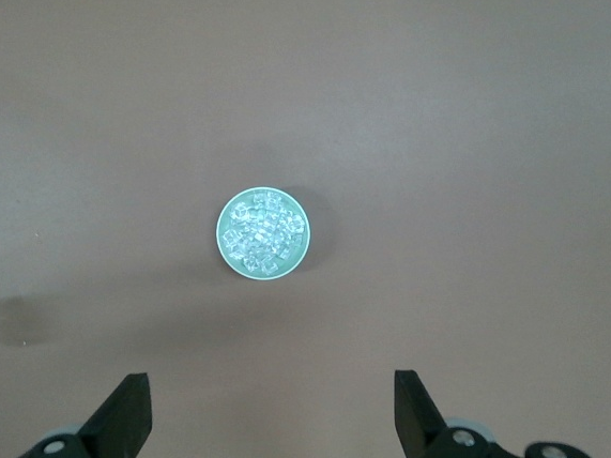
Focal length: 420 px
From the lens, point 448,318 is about 0.662 meters away.
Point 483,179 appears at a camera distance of 0.641 meters.
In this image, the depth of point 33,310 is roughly 0.656 meters.
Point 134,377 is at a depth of 0.144 meters.
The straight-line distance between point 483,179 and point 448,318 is 0.225 meters.
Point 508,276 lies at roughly 0.656 meters from the camera.
